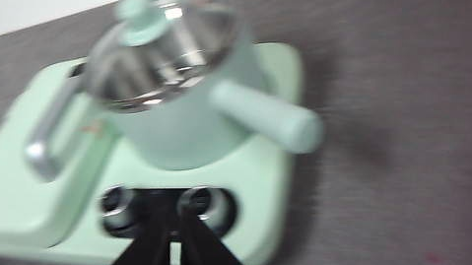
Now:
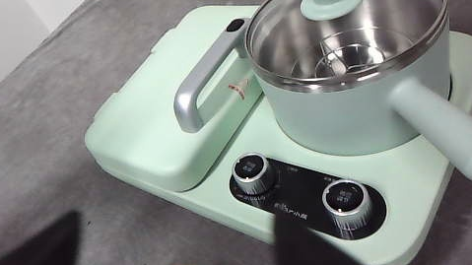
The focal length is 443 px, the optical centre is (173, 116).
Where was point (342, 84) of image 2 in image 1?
[173, 93]
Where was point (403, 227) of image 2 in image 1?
[256, 215]
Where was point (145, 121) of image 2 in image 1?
[5, 184]
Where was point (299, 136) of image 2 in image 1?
[155, 159]
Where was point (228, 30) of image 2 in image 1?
[69, 76]
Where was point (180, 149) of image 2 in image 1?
[42, 201]
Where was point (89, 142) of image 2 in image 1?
out of view
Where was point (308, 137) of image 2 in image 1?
[162, 157]
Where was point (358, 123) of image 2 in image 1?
[198, 131]
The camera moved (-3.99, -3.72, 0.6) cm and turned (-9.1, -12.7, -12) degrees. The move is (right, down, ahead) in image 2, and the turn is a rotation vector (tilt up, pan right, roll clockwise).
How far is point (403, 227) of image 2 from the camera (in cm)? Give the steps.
In image 1: (256, 215)
Lens distortion: small
Corrected for the turn = (256, 215) rotated by (9.1, 12.7, 12) degrees = (343, 173)
Disparity in x = 343 - 403 = -60 px
Pixels from centre = 343 - 173 = 170 px
Depth = (focal length × move right - pixels from centre × move ahead) / disparity = (443 × (-3.99) - 170 × 0.6) / (-60) = (-1767.57 - 102) / (-60) = -1869.57 / (-60) = 31.2 cm
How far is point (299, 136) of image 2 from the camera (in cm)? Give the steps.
In image 1: (155, 159)
Lens distortion: small
Corrected for the turn = (155, 159) rotated by (9.1, 12.7, 12) degrees = (252, 94)
Disparity in x = 252 - 299 = -47 px
Pixels from centre = 252 - 173 = 79 px
Depth = (focal length × move right - pixels from centre × move ahead) / disparity = (443 × (-3.99) - 79 × 0.6) / (-47) = (-1767.57 - 47.4) / (-47) = -1814.97 / (-47) = 38.6 cm
